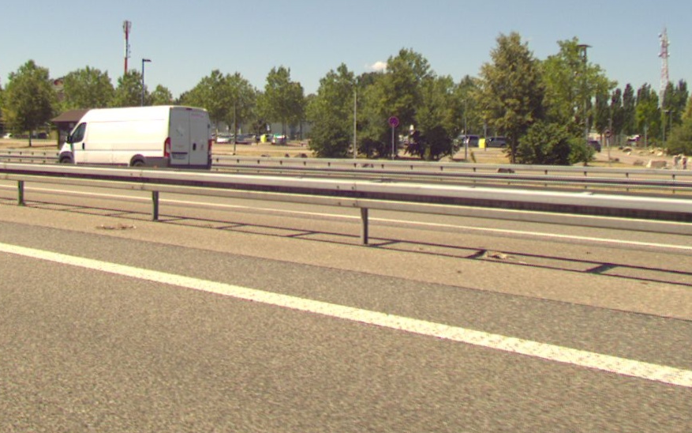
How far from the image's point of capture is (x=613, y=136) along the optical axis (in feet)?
156

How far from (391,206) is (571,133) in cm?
4001

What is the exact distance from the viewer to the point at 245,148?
23822 mm

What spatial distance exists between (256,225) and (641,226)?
6.12m

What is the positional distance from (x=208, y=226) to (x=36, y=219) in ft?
9.61

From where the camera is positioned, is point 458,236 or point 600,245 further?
point 458,236

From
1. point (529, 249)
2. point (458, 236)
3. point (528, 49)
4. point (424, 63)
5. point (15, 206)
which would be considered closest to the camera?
point (529, 249)

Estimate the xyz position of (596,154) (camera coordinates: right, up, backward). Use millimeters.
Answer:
(13549, 3381, -44307)

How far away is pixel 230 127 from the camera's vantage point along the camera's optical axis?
76.5 ft

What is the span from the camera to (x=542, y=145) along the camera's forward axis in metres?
45.4

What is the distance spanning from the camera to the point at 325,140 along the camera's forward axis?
173ft

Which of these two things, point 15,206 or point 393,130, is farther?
point 393,130

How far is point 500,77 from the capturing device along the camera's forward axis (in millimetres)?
45935

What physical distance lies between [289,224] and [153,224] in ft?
6.90

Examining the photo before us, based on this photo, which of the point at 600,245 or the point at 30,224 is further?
the point at 30,224

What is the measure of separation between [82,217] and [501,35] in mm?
38148

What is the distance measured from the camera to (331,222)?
12702mm

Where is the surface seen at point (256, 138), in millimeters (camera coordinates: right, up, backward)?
(-2784, 2333, -24258)

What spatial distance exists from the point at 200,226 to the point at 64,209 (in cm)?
381

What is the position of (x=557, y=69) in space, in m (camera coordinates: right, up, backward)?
(13.68, 9.36, -52.08)

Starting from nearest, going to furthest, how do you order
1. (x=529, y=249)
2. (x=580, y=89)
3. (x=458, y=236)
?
(x=529, y=249) < (x=458, y=236) < (x=580, y=89)

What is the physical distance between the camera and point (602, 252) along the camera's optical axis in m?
9.72

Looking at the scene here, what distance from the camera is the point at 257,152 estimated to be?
24.3 meters
